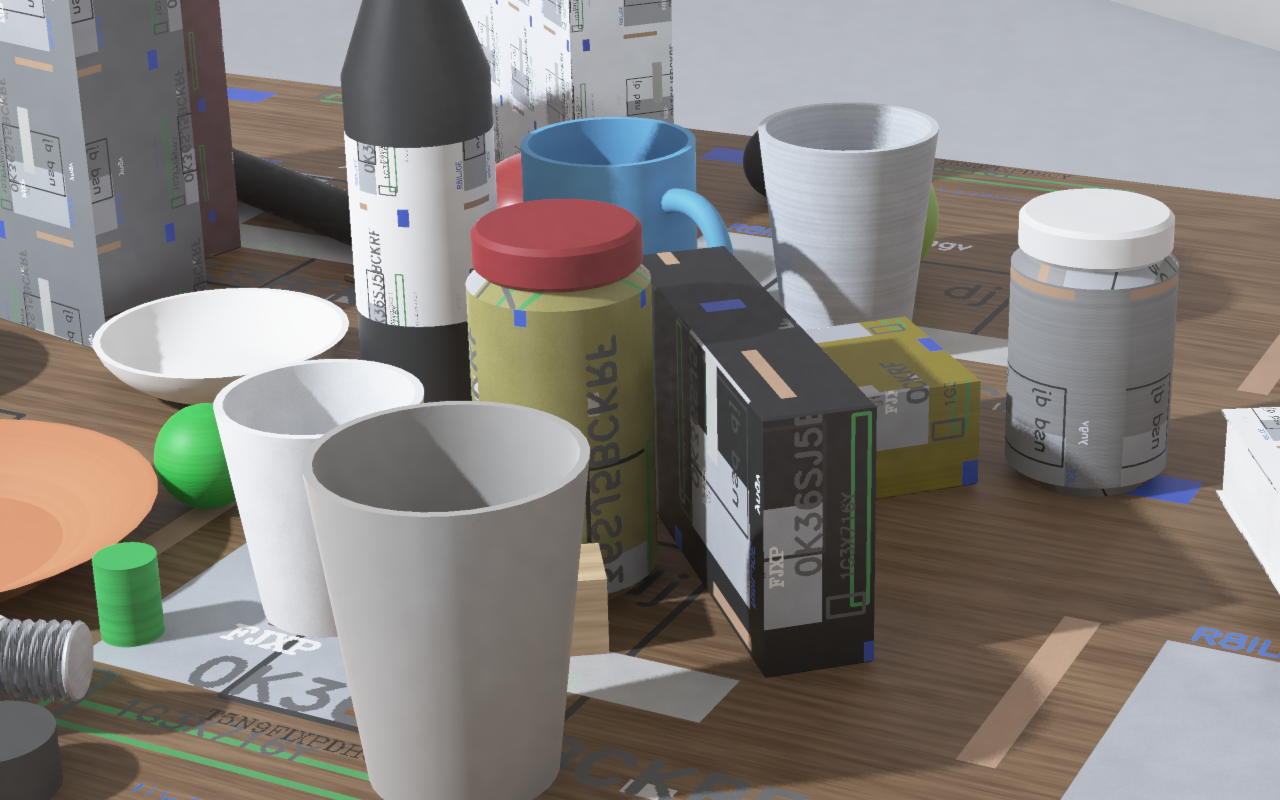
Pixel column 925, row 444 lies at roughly 94 centimeters from the camera.
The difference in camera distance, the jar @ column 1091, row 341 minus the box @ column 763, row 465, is 12 centimeters.
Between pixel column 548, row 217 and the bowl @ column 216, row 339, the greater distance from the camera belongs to the bowl @ column 216, row 339.
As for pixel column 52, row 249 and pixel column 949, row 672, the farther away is pixel column 52, row 249.
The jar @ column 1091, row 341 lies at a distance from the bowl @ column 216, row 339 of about 40 centimeters.
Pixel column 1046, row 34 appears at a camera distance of 456 centimeters.
